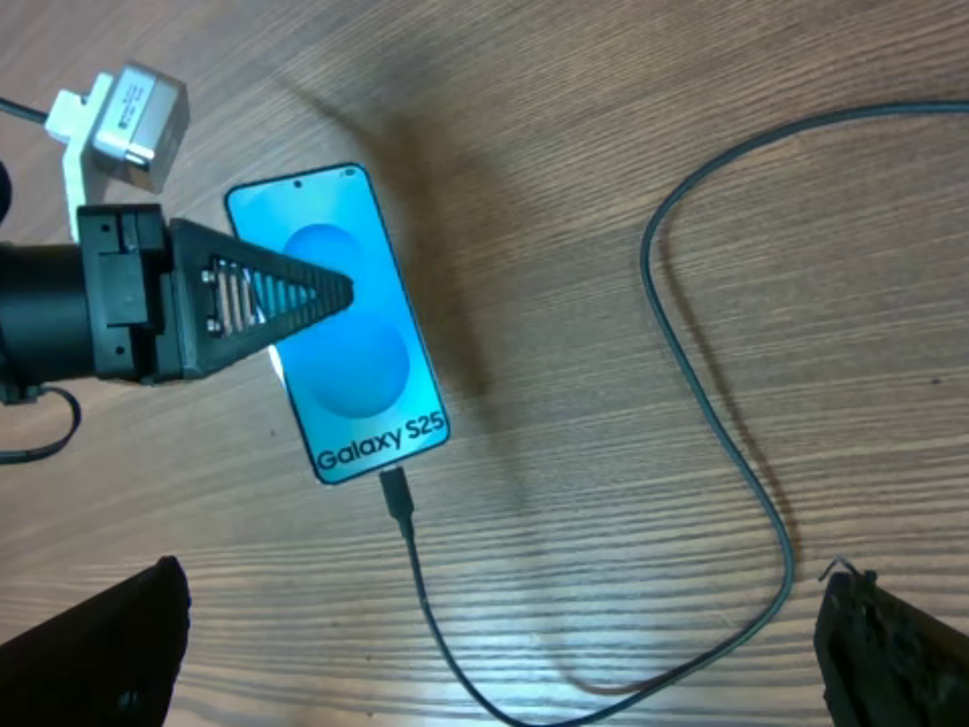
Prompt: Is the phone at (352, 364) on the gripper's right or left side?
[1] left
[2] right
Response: 1

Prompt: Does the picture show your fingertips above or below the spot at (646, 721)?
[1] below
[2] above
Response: 2

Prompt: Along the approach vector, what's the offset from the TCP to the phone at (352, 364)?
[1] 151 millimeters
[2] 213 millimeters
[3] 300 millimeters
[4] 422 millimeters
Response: 2

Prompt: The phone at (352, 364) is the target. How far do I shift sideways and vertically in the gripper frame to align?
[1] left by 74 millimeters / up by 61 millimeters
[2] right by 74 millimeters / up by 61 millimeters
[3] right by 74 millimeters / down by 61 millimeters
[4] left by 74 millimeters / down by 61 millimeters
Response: 4

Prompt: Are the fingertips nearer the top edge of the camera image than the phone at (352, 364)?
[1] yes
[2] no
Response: 2

